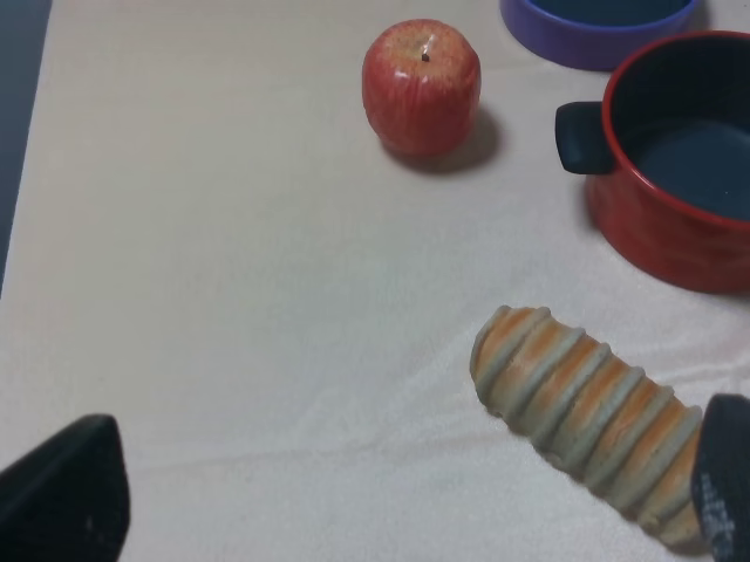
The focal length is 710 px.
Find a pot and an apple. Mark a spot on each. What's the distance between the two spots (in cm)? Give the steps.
Pot: at (674, 170), depth ≈ 46.2 cm
Apple: at (422, 88), depth ≈ 42.1 cm
Difference across the image ≈ 17.0 cm
Depth difference = 46.2 − 42.1 = 4.1 cm
Straight-line distance = √(difference across the image² + depth difference²) = √(17.0² + 4.1²) = 17.5 cm
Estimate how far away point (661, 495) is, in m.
0.325
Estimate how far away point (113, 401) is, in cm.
39.8
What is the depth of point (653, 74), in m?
0.443
